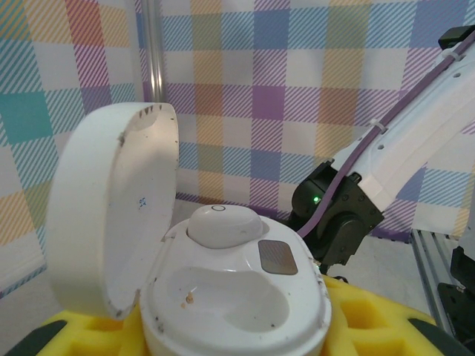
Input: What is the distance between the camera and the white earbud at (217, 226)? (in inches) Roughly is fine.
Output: 3 inches
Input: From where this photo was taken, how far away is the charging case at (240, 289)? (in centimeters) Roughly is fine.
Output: 6 centimeters
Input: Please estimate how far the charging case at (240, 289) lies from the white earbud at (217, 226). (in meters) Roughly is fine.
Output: 0.02 meters
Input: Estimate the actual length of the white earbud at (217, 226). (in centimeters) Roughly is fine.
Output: 2 centimeters
